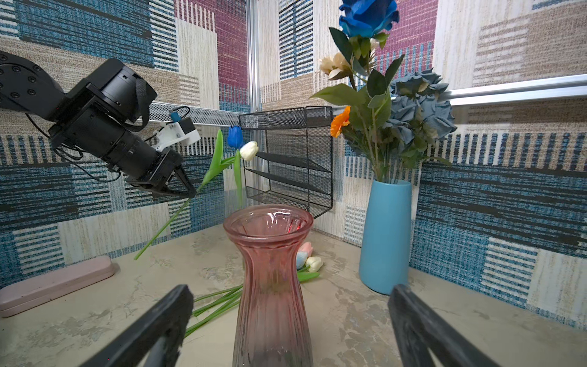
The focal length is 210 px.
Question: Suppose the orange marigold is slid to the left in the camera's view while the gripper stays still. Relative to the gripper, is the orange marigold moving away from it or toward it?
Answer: toward it

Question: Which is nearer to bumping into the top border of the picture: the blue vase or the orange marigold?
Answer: the orange marigold

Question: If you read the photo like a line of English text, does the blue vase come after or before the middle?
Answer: after

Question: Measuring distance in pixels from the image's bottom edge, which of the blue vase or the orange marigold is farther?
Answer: the orange marigold

